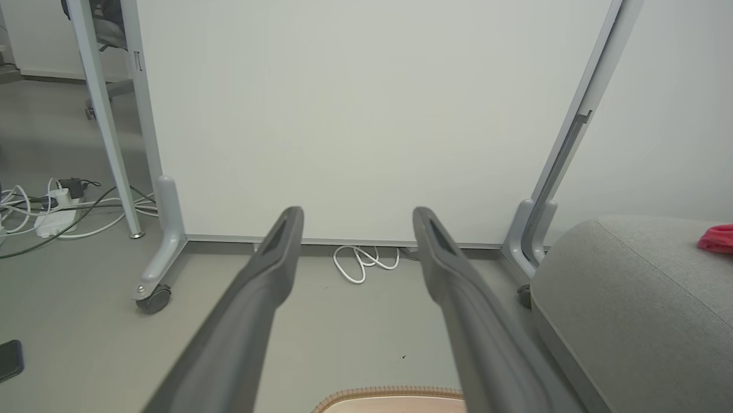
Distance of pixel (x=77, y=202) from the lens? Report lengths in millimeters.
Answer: 904mm
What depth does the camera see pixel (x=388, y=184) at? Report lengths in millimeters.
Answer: 741mm
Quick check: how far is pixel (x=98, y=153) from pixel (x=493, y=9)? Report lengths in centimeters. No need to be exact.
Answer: 159cm
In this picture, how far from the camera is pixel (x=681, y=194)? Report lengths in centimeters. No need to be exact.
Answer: 86cm
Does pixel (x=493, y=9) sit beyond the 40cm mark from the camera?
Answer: yes
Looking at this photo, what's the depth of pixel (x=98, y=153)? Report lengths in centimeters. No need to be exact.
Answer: 123cm
